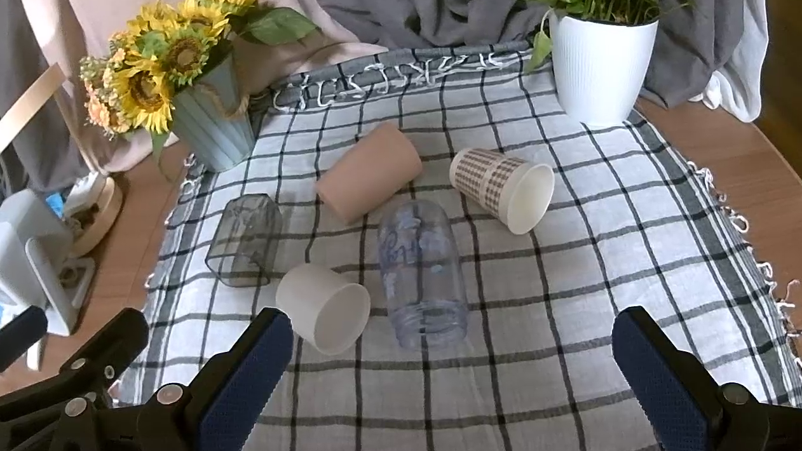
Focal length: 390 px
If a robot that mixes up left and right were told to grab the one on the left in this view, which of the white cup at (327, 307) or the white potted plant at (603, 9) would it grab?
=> the white potted plant
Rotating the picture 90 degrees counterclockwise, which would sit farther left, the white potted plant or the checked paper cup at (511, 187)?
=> the white potted plant
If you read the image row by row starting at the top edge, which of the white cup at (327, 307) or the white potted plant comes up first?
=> the white potted plant
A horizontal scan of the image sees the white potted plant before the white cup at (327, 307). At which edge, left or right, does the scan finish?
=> left
